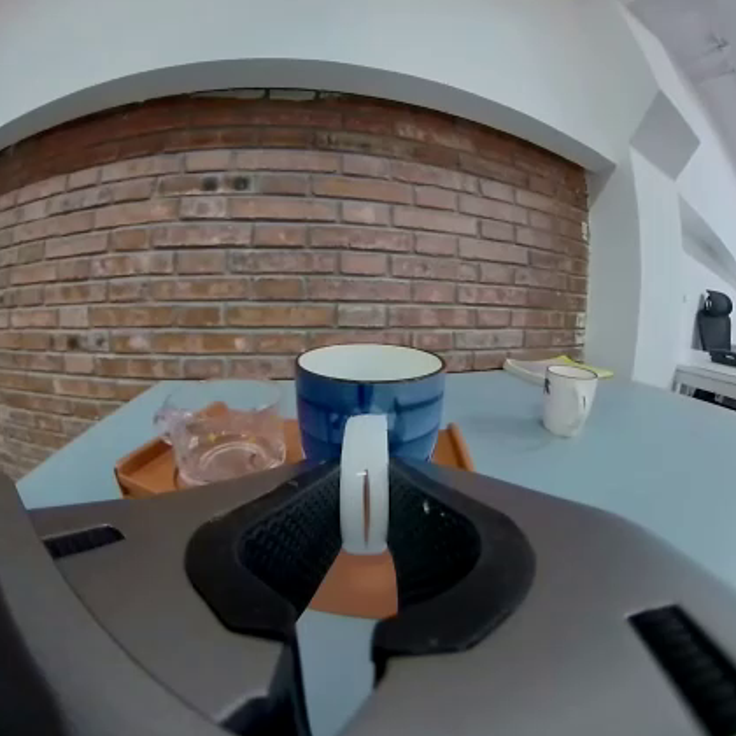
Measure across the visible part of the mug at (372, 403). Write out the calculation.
Actual size: about 6.8 cm
Endpoints: (297, 403), (442, 403)
Apparent size = 442 - 297 = 145 px
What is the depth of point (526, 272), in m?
0.678
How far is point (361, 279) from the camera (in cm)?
59.0
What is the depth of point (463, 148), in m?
0.595
